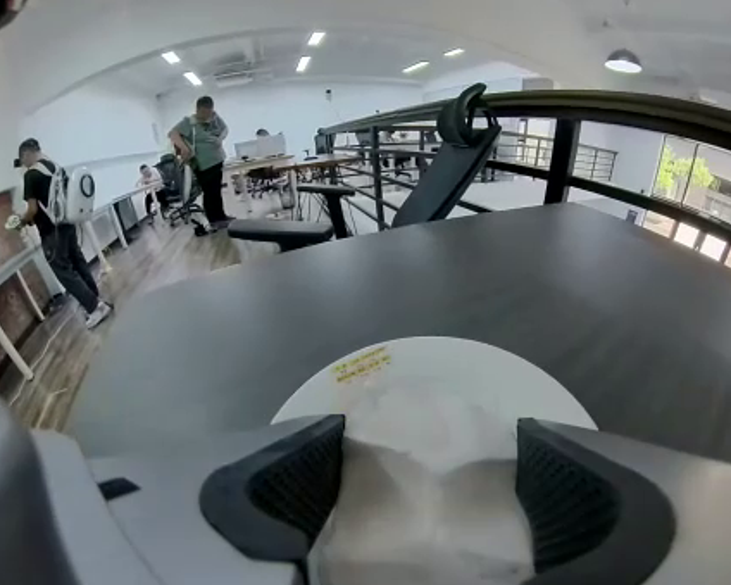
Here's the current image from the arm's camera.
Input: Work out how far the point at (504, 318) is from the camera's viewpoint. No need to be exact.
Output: 0.16 meters
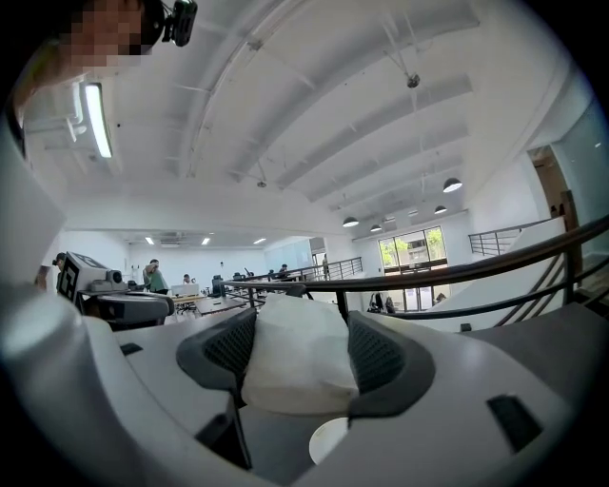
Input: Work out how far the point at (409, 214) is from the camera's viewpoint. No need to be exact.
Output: 5.65 meters
